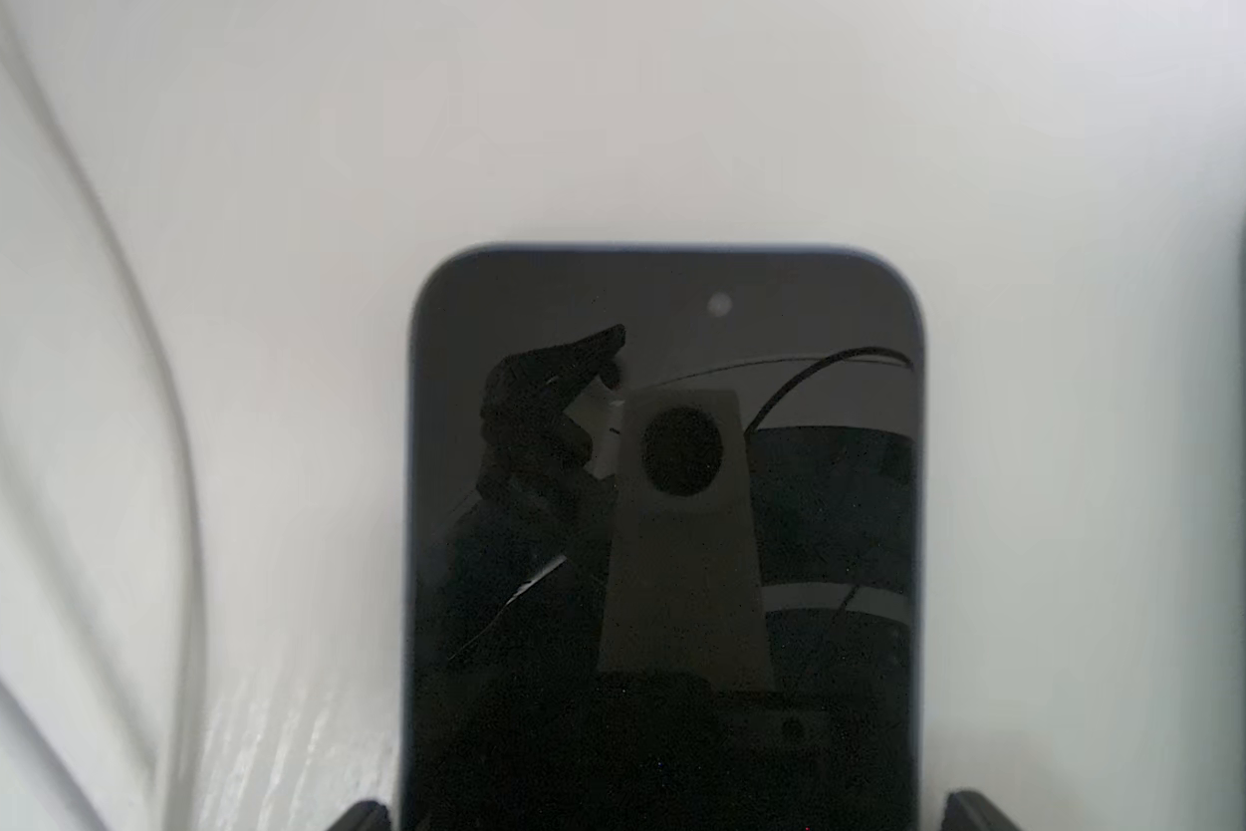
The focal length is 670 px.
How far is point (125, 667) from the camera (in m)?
0.103
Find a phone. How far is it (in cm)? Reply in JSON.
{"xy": [660, 797], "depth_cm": 9.3}
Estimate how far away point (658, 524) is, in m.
0.095
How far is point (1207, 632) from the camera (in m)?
0.100
